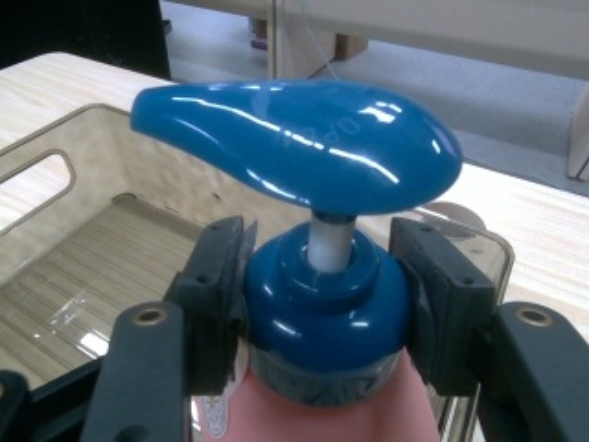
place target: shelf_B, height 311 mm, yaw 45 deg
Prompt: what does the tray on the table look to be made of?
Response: It looks like see-through, brownish-tinted plastic.

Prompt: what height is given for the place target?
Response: The place target height is 311 mm.

Prompt: does the spot at [148, 24] sit closer to the lens than the pink pump bottle near [317, 409] does
Write 1 for yes and 0 for no.
Response: 0

Prompt: How far away does the spot at [65, 280] sit from the point where this was shot?
Response: 25 cm

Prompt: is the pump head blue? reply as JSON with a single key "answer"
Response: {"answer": "yes"}

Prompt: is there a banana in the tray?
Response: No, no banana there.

